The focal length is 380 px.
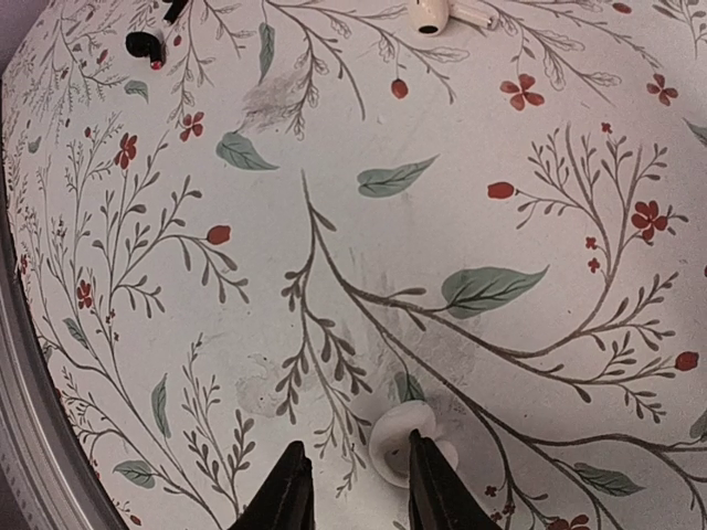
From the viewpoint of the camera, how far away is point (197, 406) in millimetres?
132

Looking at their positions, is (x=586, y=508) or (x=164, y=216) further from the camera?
(x=164, y=216)

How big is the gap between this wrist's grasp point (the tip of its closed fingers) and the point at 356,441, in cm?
2.0

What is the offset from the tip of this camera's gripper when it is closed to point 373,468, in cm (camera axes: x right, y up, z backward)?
(0.5, -1.4, -1.6)

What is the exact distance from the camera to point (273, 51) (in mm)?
138

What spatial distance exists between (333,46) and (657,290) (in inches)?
5.62

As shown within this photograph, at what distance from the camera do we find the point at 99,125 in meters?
0.172

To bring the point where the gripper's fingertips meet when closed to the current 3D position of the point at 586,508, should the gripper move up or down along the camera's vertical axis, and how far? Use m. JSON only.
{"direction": "down", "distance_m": 0.026}

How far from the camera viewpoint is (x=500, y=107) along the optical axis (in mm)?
109

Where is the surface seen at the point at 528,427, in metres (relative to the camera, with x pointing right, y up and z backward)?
(0.052, -0.049, -0.097)

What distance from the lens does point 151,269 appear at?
145 millimetres

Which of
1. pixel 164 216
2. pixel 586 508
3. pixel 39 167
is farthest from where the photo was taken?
pixel 39 167

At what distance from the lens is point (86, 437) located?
15.4 cm

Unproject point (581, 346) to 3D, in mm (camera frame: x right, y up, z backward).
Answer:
(66, -24, -95)

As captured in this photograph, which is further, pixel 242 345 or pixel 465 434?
pixel 242 345

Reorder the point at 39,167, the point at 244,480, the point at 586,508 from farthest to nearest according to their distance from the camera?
the point at 39,167 > the point at 244,480 > the point at 586,508

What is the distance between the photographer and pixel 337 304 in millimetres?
119

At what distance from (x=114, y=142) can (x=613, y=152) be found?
222mm

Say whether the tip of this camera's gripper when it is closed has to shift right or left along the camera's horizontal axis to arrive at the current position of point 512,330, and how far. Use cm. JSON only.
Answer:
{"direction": "right", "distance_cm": 4.4}

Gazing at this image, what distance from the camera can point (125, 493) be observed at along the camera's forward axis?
0.143 m

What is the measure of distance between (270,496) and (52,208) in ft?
0.725

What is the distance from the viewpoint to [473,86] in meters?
0.112

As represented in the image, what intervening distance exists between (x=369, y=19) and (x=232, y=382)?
0.485 feet

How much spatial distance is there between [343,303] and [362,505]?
0.229ft

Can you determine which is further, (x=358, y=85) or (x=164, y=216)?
(x=164, y=216)

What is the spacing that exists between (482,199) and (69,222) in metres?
0.211

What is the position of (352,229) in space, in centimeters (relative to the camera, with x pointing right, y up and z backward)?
(-0.1, 1.1, -12.0)
